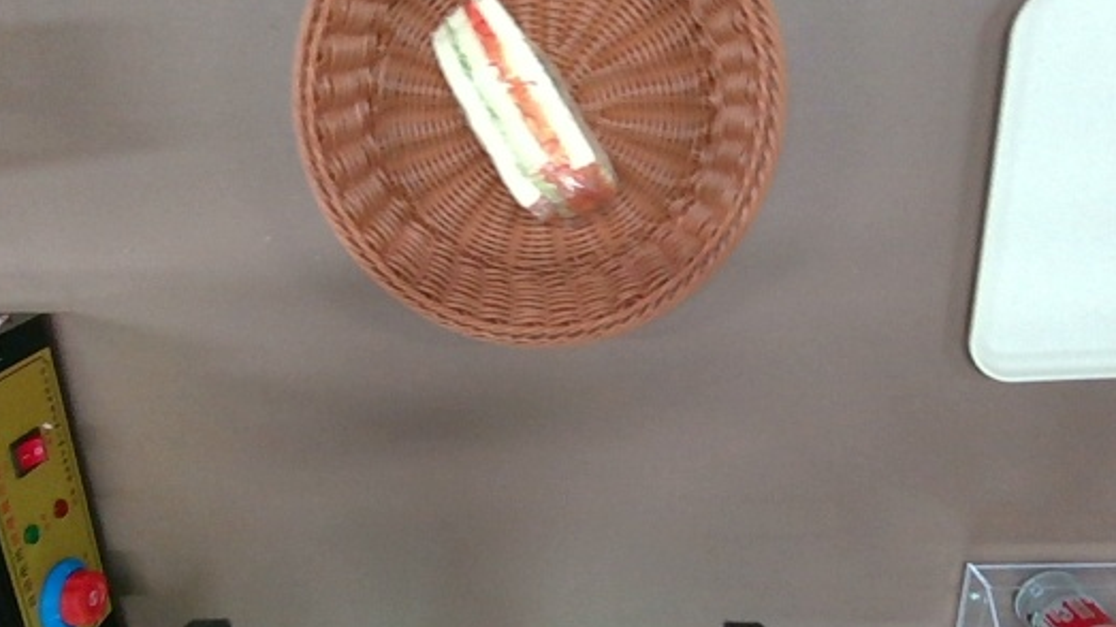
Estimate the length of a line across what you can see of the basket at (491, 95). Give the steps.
Actual size ≈ 29.0 cm
Edge pixels: (295, 95), (784, 95)
Size in the image = 784 - 295 = 489 px
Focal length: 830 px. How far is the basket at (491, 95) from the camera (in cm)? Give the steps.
Distance from the camera = focal length × actual size / size in the image = 830 × 29.0 / 489 = 49.2 cm
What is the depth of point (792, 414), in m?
0.617
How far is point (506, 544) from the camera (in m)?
0.664
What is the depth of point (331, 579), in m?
0.681
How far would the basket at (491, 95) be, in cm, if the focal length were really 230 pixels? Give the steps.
Distance from the camera = focal length × actual size / size in the image = 230 × 29.0 / 489 = 13.6 cm
